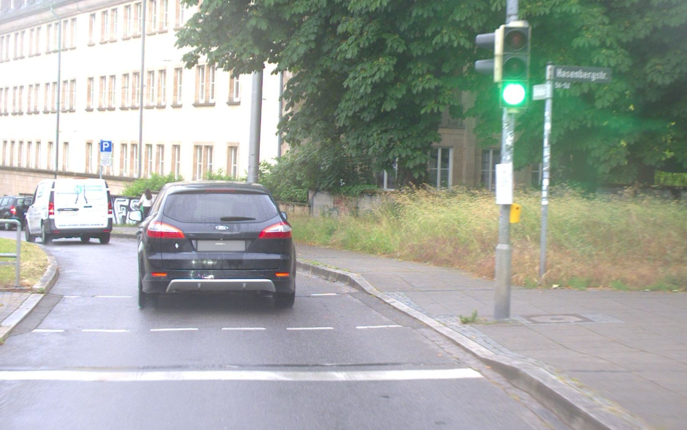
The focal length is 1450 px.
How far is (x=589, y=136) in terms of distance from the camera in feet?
113

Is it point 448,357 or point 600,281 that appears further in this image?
point 600,281

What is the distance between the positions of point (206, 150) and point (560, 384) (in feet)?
203

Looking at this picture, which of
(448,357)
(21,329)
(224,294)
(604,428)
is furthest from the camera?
(224,294)

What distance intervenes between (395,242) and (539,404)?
715 inches

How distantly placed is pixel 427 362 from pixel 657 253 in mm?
8746

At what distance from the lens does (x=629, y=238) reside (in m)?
20.5

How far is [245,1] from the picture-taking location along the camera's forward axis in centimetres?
3509

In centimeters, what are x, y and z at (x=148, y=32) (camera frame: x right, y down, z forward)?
(-1069, -990, 7940)

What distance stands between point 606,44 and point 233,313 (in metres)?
15.1

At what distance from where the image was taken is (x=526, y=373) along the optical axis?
1064 centimetres

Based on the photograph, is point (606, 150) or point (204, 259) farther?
point (606, 150)

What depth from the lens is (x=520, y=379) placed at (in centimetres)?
1073

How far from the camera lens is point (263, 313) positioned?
1634 centimetres

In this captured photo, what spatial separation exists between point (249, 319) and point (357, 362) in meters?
3.76

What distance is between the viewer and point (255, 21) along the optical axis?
127ft

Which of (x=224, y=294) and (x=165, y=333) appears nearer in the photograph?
(x=165, y=333)

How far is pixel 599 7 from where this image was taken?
3079 cm

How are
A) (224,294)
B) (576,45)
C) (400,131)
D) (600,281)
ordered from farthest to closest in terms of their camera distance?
(400,131), (576,45), (600,281), (224,294)

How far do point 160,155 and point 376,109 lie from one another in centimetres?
4500

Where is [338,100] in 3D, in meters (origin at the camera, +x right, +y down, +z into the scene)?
(-0.14, -2.84, 36.25)

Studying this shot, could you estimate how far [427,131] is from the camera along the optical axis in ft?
109

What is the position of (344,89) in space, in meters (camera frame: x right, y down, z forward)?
(0.03, -3.15, 36.84)
